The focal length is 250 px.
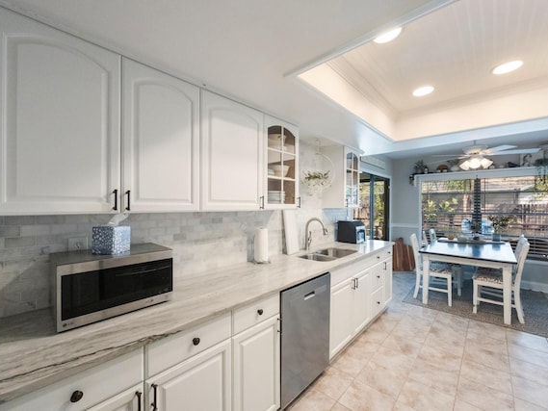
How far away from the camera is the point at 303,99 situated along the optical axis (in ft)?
6.23

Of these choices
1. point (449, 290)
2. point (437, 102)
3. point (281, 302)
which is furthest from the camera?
point (449, 290)

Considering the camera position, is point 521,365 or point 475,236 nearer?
point 521,365

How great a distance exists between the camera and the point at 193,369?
1.21m

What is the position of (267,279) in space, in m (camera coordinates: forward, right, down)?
(1.81, -0.05, 0.54)

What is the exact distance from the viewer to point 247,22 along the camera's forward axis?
3.68 ft

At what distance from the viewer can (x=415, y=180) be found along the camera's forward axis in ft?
18.1

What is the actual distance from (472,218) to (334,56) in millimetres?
5283

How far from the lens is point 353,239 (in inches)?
135

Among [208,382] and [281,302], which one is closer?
[208,382]

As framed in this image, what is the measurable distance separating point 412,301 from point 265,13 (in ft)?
13.5

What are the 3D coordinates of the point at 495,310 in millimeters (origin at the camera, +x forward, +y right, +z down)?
(3483, 3023, 1435)

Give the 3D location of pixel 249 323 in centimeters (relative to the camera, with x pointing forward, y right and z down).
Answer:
(148, -14, 70)

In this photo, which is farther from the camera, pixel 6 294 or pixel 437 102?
pixel 437 102

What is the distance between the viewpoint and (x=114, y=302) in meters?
1.17

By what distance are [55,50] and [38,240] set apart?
2.96ft

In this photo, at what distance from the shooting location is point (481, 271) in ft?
12.2

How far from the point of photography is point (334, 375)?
2152 millimetres

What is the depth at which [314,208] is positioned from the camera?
3217 millimetres

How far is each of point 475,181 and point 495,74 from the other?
353cm

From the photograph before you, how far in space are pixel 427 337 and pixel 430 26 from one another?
9.59ft

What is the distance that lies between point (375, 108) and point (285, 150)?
1.10 metres

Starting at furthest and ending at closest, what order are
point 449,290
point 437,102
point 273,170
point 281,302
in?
point 449,290 > point 437,102 > point 273,170 > point 281,302
